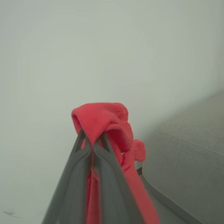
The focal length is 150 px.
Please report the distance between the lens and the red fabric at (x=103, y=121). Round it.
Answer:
approximately 10 cm
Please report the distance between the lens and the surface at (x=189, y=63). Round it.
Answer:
approximately 70 cm
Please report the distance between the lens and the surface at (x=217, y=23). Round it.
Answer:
approximately 75 cm
